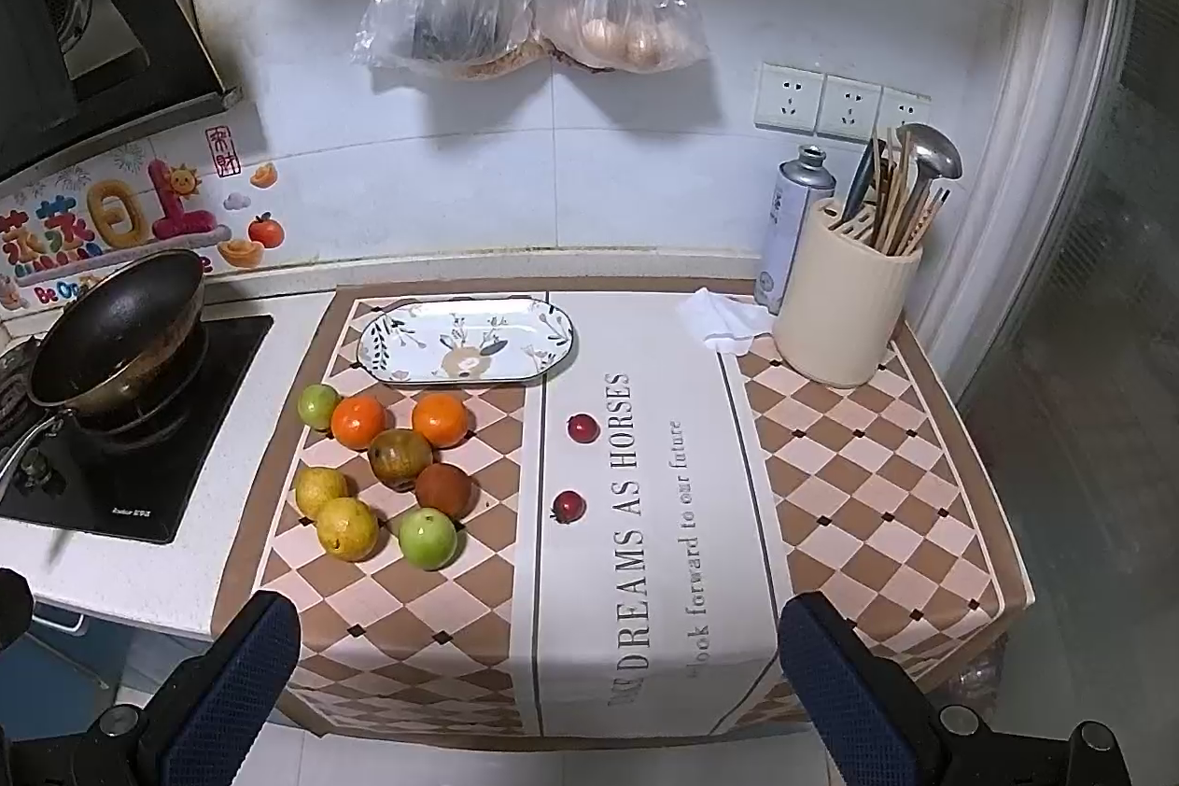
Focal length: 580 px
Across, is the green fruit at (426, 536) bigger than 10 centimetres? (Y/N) N
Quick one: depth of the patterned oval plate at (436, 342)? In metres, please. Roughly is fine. ~0.74 metres
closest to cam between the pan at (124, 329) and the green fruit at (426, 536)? The green fruit
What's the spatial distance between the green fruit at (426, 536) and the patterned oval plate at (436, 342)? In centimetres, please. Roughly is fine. ~31 centimetres
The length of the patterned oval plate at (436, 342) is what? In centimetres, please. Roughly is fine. ~28 centimetres
